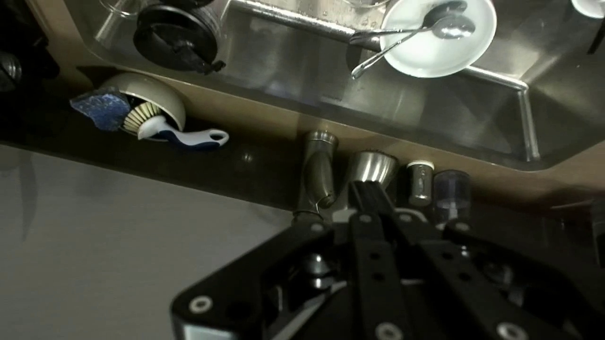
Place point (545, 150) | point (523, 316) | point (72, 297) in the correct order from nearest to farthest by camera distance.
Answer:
point (523, 316), point (72, 297), point (545, 150)

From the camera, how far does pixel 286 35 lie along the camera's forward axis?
2.064 ft

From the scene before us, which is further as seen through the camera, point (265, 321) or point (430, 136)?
point (430, 136)

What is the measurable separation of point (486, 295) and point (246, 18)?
0.640 metres

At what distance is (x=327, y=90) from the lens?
60.0 centimetres

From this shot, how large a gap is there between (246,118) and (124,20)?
0.756 feet

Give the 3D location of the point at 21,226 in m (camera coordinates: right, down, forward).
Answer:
(-0.452, 0.088, 0.554)

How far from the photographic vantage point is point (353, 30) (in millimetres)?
641

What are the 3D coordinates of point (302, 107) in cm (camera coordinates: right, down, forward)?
(-0.4, -10.6, 57.2)

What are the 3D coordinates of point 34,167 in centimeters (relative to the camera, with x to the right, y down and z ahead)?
(-46.4, -0.6, 59.7)

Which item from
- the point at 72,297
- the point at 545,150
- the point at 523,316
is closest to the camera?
the point at 523,316

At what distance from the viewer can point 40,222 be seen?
1.838 ft

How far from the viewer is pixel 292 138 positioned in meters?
0.631

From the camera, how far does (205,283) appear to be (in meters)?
0.094

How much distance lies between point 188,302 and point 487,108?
0.697 m

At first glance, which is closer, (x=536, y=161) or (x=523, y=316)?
(x=523, y=316)

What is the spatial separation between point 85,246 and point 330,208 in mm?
416

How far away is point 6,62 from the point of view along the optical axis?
1.550 feet

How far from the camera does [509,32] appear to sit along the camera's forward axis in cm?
57.1

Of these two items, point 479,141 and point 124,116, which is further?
point 479,141

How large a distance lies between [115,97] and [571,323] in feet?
1.841

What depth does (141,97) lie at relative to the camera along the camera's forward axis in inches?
20.37

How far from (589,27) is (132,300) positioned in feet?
2.614
